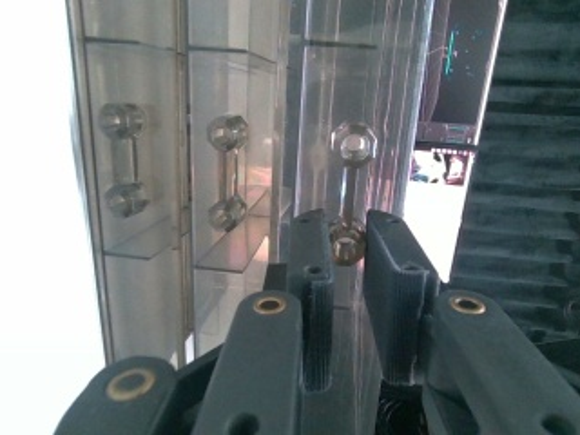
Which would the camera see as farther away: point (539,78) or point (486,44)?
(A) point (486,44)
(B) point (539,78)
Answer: (B)
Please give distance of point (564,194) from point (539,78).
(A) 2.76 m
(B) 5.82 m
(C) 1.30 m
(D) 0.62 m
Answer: (D)
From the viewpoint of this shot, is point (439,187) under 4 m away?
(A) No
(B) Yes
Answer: (B)
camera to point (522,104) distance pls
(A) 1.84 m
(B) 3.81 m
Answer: (A)
